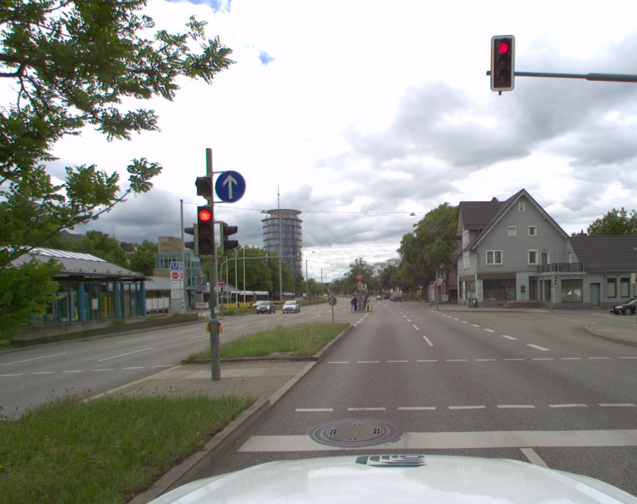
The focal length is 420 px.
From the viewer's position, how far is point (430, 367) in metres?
8.47

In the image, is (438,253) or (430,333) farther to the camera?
(438,253)

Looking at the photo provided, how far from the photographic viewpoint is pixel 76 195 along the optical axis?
4680 mm

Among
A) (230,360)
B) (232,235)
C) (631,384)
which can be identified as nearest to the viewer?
(631,384)

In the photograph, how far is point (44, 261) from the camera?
4.17m

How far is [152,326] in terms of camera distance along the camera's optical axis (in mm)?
28852

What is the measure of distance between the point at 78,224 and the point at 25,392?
5.98 meters

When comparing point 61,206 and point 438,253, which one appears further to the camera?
point 438,253

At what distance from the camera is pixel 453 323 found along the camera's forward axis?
22571mm

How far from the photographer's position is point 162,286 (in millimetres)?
59967

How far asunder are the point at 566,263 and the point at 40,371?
128 ft

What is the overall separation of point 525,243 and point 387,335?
31713 millimetres

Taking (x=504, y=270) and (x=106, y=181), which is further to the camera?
(x=504, y=270)

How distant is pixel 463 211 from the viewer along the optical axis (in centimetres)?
4649

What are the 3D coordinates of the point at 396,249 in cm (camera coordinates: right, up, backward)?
(1228, 31, -6328)

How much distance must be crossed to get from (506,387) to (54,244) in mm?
6288

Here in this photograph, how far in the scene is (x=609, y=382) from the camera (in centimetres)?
632

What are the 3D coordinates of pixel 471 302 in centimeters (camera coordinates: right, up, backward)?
(1603, -508, -4136)

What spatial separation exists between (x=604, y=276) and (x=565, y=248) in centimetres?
542

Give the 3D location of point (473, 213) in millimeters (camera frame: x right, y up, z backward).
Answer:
(17759, 4262, -46096)

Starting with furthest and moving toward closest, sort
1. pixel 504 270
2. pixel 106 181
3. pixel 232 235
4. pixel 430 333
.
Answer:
pixel 504 270, pixel 430 333, pixel 232 235, pixel 106 181

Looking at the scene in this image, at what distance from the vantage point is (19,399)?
7.51 meters

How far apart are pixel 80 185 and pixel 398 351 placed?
29.4ft
